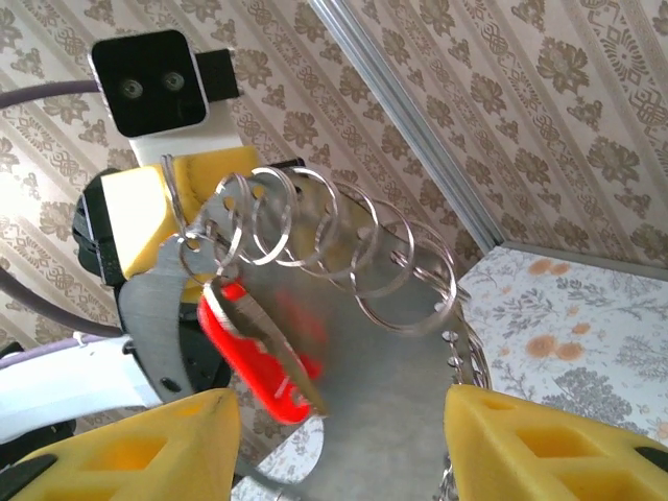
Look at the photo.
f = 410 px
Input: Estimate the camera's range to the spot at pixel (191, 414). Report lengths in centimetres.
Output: 7.7 cm
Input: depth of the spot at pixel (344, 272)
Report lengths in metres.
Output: 0.119 m
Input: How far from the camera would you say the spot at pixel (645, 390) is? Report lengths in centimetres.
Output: 41.8 cm
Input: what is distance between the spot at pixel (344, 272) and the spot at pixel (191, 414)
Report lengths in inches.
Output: 2.3 in
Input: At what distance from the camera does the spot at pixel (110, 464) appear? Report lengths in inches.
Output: 2.7 in
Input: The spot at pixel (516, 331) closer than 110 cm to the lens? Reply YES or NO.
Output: YES
